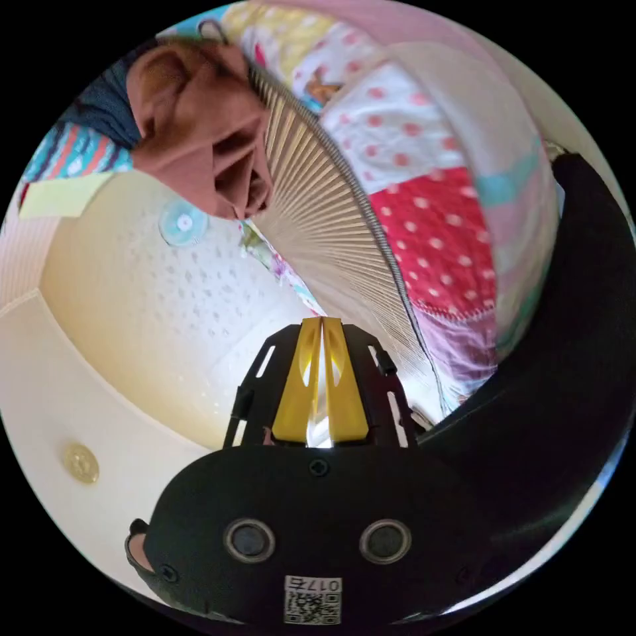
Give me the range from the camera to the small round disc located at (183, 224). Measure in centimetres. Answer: 82.8 cm
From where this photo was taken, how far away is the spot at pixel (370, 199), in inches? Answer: 4.0 in
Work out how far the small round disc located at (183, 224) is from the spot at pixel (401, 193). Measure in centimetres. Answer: 124.9 cm
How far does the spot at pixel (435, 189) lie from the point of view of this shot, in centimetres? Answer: 6.3 cm
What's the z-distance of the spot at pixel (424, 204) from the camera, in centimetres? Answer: 7.4 cm
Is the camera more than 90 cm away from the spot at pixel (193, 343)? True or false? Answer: true
